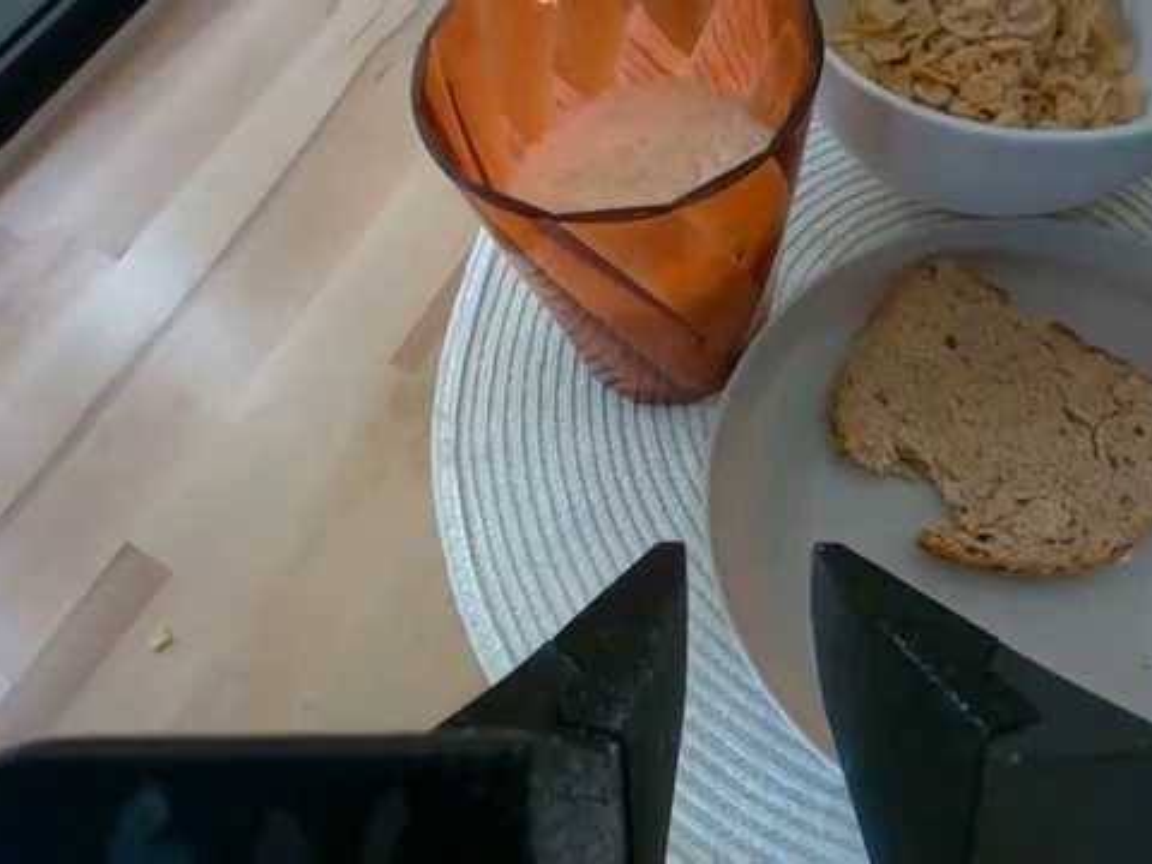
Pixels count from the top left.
(1) If arms enter from the left and right edges of the photo and the nearer arm always does the grasp, should the right arm take the bowl at (978, 169)?
Solution: Yes.
(2) If the camera swivels sideways, in which direction, right or left, does the bowl at (978, 169) get centred before it is lost?
Solution: Right.
